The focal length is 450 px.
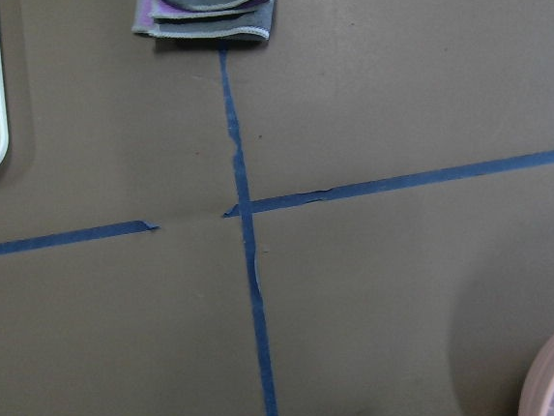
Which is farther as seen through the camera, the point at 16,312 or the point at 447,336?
the point at 16,312

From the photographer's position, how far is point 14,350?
1.233 feet

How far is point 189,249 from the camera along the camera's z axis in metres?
0.37

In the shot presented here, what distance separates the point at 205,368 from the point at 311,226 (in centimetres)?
14.2

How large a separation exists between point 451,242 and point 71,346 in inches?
12.61

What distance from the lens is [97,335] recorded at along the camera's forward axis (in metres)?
0.37

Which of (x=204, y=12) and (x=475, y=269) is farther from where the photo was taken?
(x=204, y=12)

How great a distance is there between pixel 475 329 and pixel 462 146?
0.475ft

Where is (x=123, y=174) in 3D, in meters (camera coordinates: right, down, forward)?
(-0.131, -0.028, 0.384)

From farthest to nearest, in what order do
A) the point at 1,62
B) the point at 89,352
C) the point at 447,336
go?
the point at 1,62 → the point at 89,352 → the point at 447,336

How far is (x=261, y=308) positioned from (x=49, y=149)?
229 mm

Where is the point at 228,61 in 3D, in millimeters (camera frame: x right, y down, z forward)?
(-42, -126, 387)

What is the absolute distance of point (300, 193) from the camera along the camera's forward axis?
367 millimetres

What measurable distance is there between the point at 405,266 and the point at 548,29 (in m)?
0.23

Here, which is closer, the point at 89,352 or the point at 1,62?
the point at 89,352

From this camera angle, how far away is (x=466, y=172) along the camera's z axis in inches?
14.04

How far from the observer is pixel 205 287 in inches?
14.42

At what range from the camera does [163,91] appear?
1.276ft

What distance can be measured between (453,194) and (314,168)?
0.11 metres

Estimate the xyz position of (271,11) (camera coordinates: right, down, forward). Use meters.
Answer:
(-0.005, -0.167, 0.380)

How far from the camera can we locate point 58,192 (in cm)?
38.7

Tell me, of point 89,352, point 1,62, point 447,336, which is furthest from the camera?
point 1,62

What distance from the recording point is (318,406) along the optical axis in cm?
34.7
